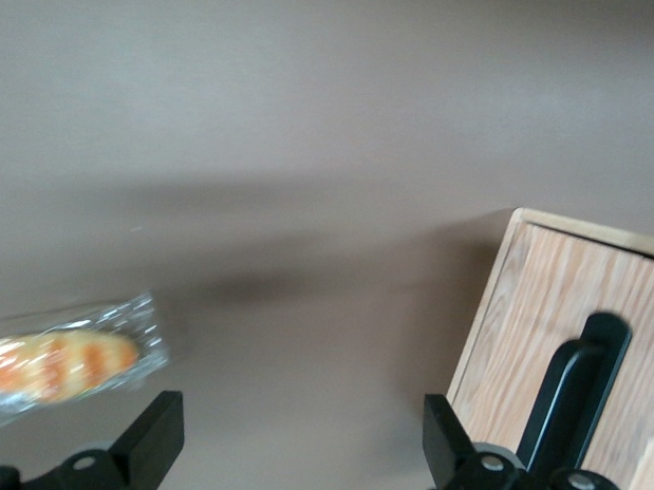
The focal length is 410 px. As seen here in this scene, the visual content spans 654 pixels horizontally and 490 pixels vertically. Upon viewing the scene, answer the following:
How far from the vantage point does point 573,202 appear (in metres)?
0.547

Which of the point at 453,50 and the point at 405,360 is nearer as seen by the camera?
the point at 453,50

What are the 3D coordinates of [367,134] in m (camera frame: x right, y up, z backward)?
(0.042, 0.117, -0.433)

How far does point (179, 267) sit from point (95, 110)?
15.8 cm

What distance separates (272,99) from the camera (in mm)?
394

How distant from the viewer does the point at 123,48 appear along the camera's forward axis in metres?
0.346

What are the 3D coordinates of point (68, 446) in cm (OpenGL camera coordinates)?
(-26.3, -20.5, -41.5)

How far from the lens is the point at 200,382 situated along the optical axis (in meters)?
0.448

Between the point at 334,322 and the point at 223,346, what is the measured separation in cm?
12.9

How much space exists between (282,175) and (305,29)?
140 mm

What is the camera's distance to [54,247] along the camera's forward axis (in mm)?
370

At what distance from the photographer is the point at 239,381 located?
0.463m

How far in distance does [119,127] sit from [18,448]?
1.081 feet

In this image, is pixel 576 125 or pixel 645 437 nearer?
pixel 645 437

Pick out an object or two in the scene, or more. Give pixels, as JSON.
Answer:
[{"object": "clear wrapper", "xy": [69, 364]}]

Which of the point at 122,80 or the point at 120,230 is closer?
the point at 122,80

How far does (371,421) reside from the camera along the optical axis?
54.2cm

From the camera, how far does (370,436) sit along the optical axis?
1.798ft
